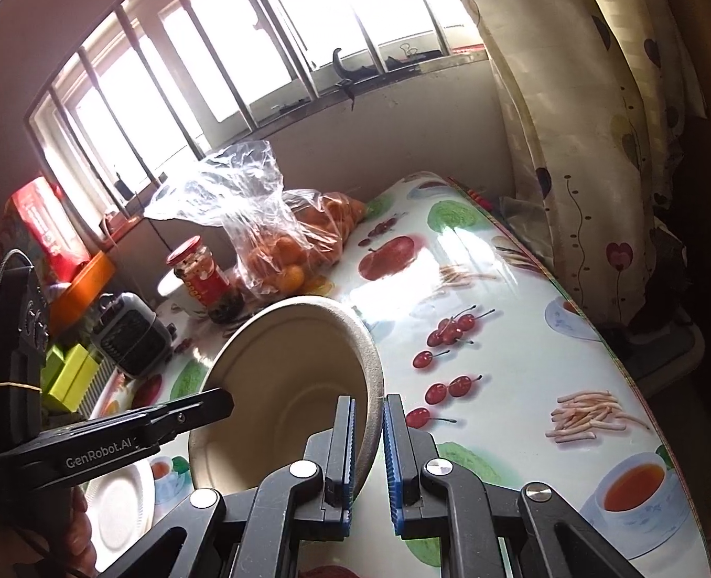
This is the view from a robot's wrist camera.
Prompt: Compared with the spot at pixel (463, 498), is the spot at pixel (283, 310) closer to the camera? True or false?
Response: false

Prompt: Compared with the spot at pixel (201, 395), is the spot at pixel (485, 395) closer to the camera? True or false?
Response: false

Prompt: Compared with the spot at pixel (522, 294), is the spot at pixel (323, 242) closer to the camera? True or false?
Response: false

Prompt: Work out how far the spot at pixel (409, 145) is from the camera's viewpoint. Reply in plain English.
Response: 60.7 centimeters from the camera.

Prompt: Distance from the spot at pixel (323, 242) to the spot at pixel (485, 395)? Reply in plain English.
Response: Just about 31.4 centimeters.

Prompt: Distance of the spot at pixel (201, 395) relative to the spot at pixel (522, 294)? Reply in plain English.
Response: Roughly 27.1 centimeters in a straight line.

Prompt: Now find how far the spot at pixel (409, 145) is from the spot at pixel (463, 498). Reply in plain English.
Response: Around 65.2 centimeters, point to point.

